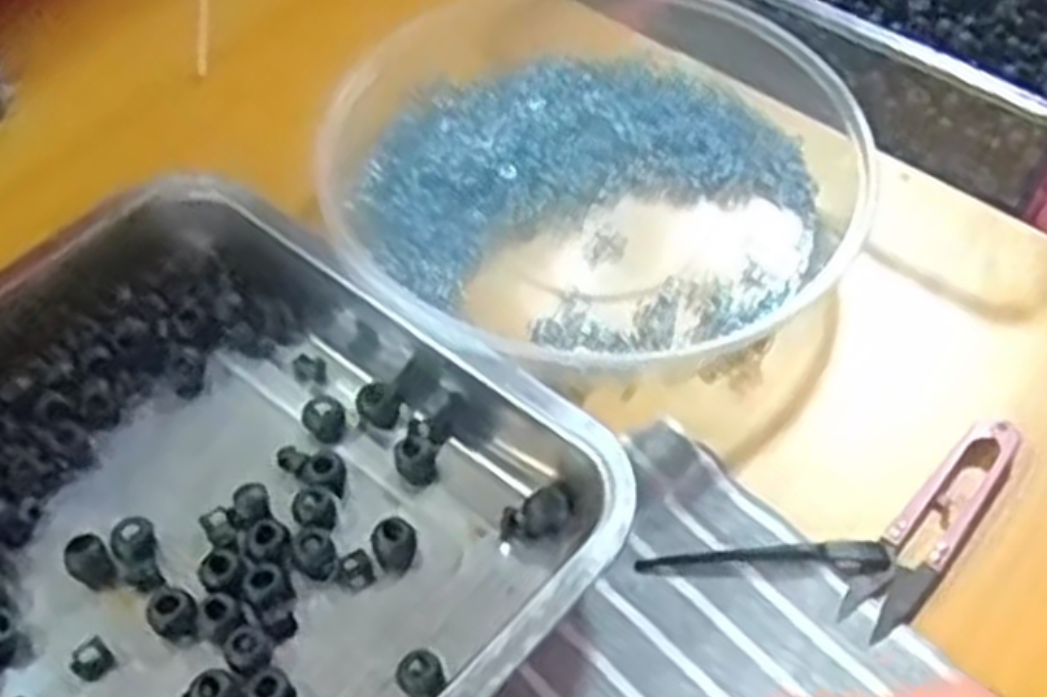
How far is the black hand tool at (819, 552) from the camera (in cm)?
41.6
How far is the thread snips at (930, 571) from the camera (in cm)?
42.6
